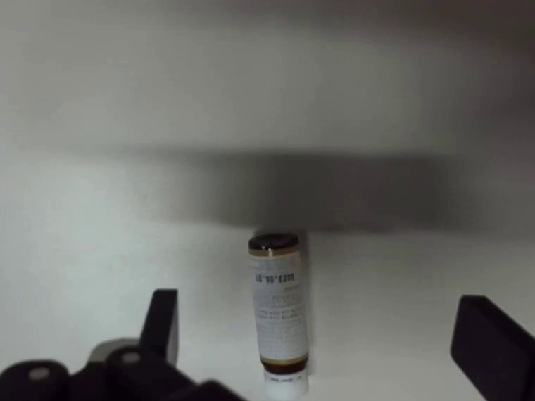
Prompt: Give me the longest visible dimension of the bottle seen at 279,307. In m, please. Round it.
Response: Around 0.08 m.

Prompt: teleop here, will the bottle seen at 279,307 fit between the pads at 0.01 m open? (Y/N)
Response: N.

